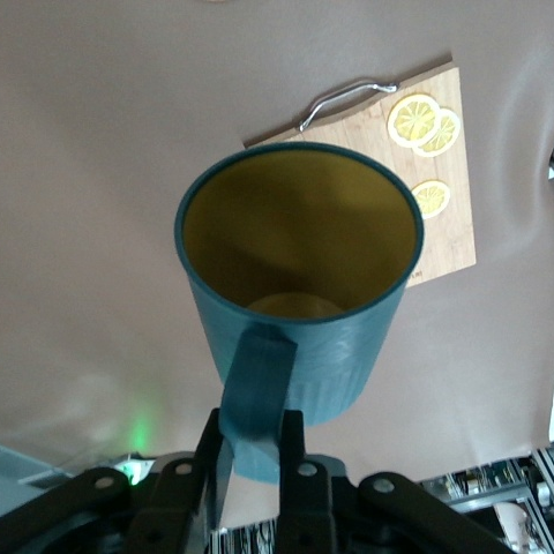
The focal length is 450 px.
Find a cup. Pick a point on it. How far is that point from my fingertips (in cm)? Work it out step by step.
Where the fingertips would meet: pixel (255, 451), depth ≈ 16.4 cm
Cup: pixel (299, 236), depth ≈ 19.7 cm
Forward = object depth − fingertip depth = 19.7 − 16.4 = 3.3 cm
Right of the fingertips ≈ 1.7 cm
Down from the fingertips ≈ -8.2 cm
Distance = √(forward² + right² + down²) = √(3.3² + 1.7² + (-8.2)²) = 9.0 cm
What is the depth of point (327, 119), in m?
0.490
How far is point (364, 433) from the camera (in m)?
1.150
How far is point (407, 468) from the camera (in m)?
1.390
